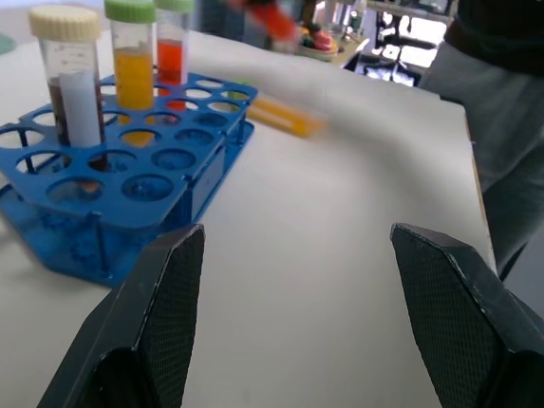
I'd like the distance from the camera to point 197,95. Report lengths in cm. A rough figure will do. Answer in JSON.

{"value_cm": 37}

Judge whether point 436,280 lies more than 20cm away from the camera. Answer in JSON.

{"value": false}

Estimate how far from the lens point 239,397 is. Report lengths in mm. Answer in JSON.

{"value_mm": 168}

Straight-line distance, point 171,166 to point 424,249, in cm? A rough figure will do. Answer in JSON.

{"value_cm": 19}

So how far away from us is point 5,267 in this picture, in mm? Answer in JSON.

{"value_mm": 208}

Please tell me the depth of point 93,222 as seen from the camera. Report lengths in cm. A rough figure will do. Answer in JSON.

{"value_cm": 18}

